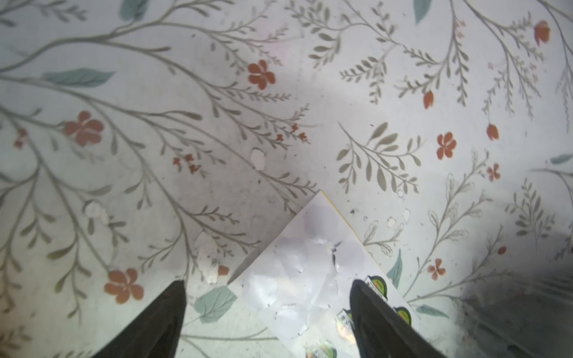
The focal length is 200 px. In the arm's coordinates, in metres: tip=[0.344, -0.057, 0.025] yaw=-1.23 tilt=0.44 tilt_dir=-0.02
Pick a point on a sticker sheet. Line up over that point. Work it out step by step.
Sticker sheet: at (295, 285)
Spot straight below the gripper: (267, 267)
Error right in the picture ≈ 0.017 m
Error up in the picture ≈ -0.011 m
Picture right, in the arm's axes = (cos(yaw), sin(yaw)) = (cos(-1.23), sin(-1.23)) = (0.334, -0.942)
Picture up, in the arm's axes = (-sin(yaw), cos(yaw)) = (0.942, 0.334)
Move = error right * picture right + error up * picture up = 0.017 * (0.334, -0.942) + (-0.011) * (0.942, 0.334) = (-0.005, -0.020) m
New position = tip + move = (0.344, -0.057) + (-0.005, -0.020) = (0.339, -0.077) m
Length of the move = sqrt((-0.005)^2 + (-0.020)^2) = 0.021 m
Lined up already (within 0.02 m)? 0.021 >= 0.02, so no
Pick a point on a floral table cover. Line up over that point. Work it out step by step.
Floral table cover: at (183, 115)
Spot straight below the gripper: (267, 267)
Error right in the picture ≈ -0.042 m
Error up in the picture ≈ 0.080 m
Picture right, in the arm's axes = (cos(yaw), sin(yaw)) = (cos(-1.23), sin(-1.23)) = (0.334, -0.942)
Picture up, in the arm's axes = (-sin(yaw), cos(yaw)) = (0.942, 0.334)
Move = error right * picture right + error up * picture up = -0.042 * (0.334, -0.942) + 0.080 * (0.942, 0.334) = (0.061, 0.066) m
New position = tip + move = (0.344, -0.057) + (0.061, 0.066) = (0.405, 0.009) m
Length of the move = sqrt(0.061^2 + 0.066^2) = 0.090 m
Lined up already (within 0.02 m)? 0.090 >= 0.02, so no
